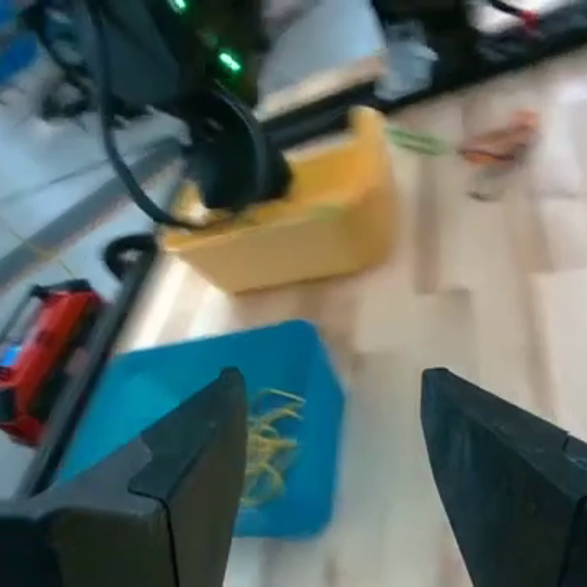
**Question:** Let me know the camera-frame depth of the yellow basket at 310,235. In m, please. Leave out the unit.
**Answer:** 0.412

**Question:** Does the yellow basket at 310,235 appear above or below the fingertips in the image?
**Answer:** above

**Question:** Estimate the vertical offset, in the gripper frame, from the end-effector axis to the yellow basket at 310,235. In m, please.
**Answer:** 0.039 down

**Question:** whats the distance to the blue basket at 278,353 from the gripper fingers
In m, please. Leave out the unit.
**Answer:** 0.265

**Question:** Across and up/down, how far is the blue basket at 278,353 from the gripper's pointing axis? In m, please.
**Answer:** 0.018 left; 0.108 down

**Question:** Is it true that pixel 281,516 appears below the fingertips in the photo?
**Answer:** yes

